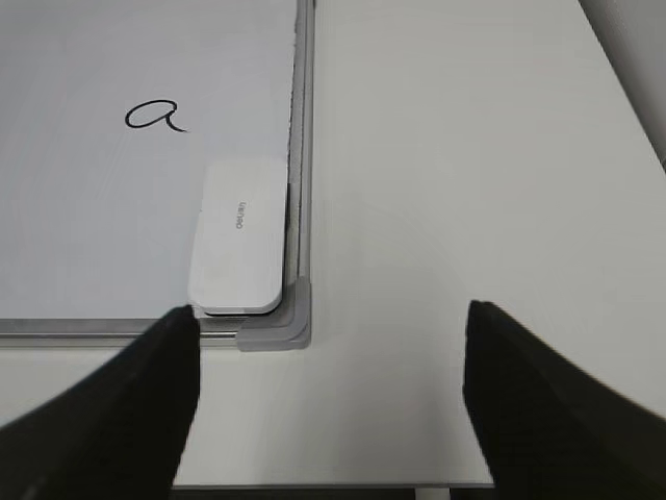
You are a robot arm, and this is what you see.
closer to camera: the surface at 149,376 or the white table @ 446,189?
The surface at 149,376.
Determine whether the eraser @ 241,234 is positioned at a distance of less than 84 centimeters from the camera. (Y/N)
Y.
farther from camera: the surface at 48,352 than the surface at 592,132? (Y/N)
N.
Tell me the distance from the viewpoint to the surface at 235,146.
45.3 centimeters.
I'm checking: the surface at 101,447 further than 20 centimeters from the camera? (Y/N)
N.
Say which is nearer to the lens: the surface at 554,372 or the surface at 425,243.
The surface at 554,372.
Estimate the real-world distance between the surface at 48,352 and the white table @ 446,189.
32.6 centimeters.
